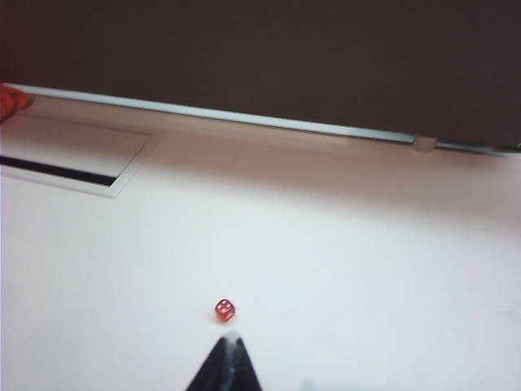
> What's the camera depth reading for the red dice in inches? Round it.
11
